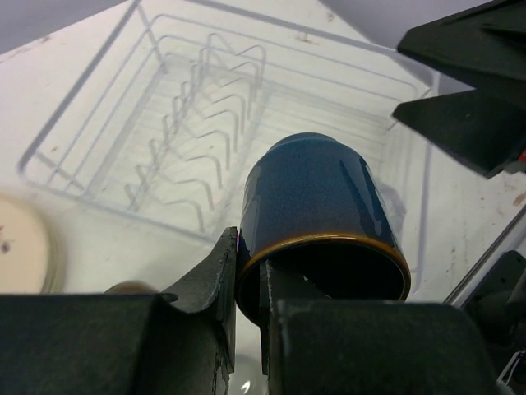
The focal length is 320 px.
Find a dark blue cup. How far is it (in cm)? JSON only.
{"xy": [315, 218], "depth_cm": 10.7}
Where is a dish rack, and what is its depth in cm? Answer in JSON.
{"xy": [156, 139], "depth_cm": 45.8}
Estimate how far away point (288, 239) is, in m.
0.105
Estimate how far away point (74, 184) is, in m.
0.419
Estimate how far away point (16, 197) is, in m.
0.405
